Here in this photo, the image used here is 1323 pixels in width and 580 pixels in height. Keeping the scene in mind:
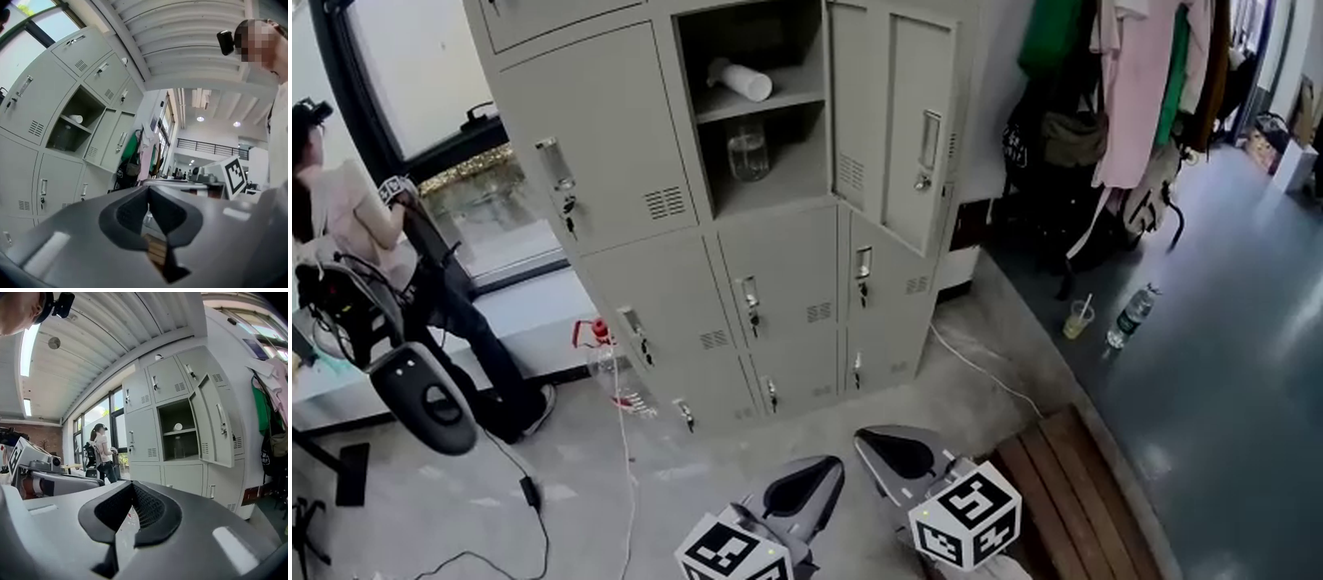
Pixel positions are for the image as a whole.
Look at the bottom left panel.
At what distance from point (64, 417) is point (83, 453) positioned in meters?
2.10

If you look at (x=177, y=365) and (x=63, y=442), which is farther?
(x=63, y=442)

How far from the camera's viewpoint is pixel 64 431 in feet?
9.56

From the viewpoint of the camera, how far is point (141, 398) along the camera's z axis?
2.313 ft

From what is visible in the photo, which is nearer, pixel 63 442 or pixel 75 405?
pixel 75 405

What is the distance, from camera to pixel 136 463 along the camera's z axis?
2.280ft

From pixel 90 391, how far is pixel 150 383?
1.98m

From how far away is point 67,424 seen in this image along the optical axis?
2762mm

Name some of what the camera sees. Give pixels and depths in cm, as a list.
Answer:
- roll (177, 426): 61.7 cm

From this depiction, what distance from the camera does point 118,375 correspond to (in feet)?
4.88

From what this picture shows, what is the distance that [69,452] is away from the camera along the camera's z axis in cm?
264.9

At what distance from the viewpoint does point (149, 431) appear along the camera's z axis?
2.162 feet

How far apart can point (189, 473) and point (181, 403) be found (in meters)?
0.53

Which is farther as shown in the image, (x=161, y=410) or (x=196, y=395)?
(x=161, y=410)

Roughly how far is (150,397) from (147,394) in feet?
0.16

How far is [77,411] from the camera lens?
2.40 metres

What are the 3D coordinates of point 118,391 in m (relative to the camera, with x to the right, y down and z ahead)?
(-0.594, -1.097, 1.897)

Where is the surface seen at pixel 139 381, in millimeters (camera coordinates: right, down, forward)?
(-29, -511, 723)
